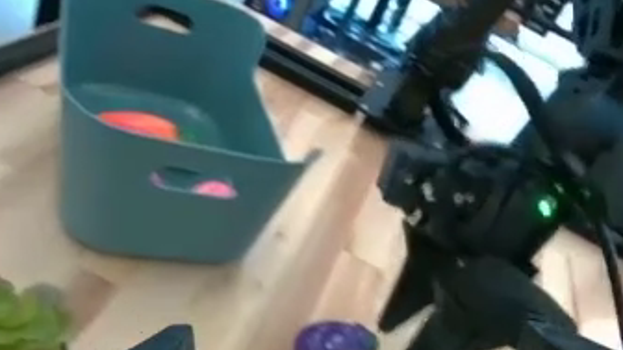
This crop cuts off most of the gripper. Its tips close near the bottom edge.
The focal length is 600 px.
| the teal tupperware bin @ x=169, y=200 along-axis offset from the fingertips | 0.300m |
| claw tip to the purple eggplant toy distance | 0.327m |
| the teal tupperware bin lateral offset from the gripper axis | Left by 0.098m |
